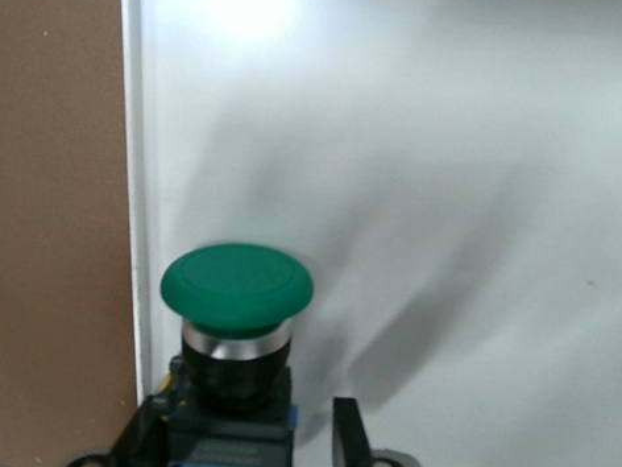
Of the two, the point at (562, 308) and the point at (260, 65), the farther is the point at (562, 308).
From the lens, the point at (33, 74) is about 20.2 cm away.
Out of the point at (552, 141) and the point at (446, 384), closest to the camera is the point at (552, 141).
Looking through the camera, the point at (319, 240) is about 21.0 cm away.
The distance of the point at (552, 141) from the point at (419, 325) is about 9.0 cm.
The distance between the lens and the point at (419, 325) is 22.2 cm.
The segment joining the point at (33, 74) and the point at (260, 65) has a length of 9.5 cm.
